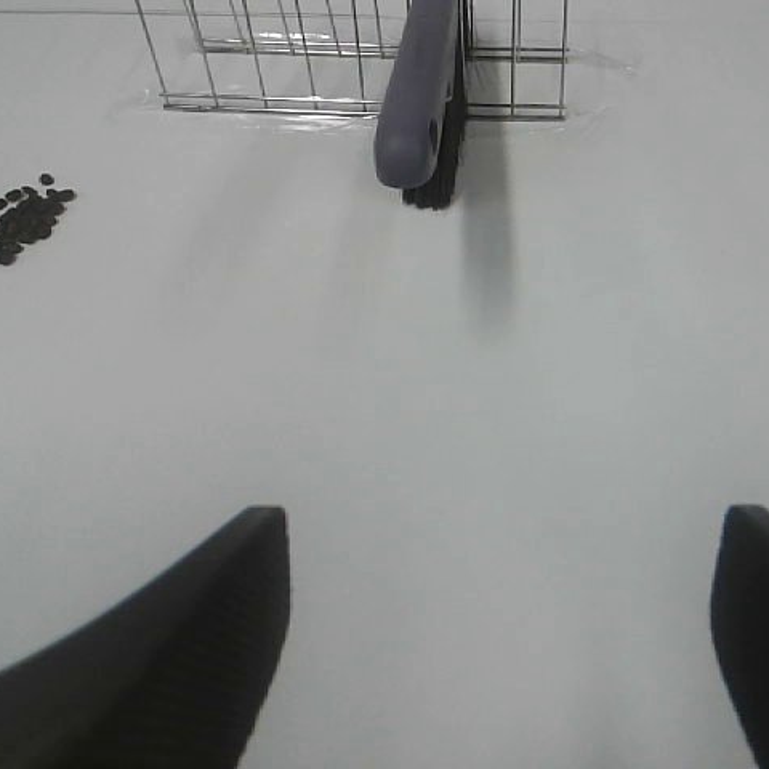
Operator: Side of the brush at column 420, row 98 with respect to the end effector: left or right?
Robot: Left, judging by the image.
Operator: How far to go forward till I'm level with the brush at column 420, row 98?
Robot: 298 mm ahead.
